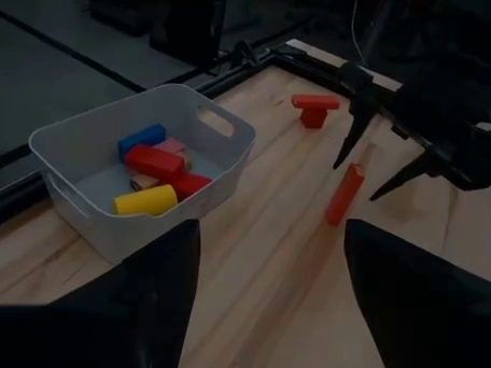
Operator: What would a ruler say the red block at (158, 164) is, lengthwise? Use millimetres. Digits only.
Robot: 68
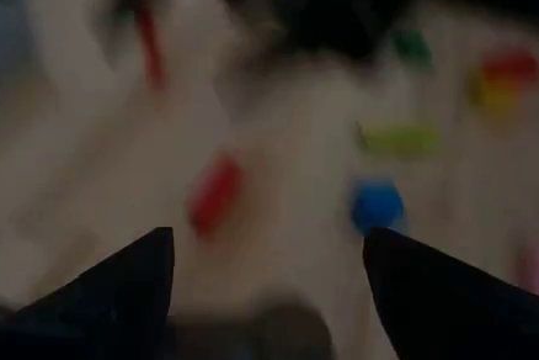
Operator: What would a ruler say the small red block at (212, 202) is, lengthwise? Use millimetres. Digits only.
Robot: 68
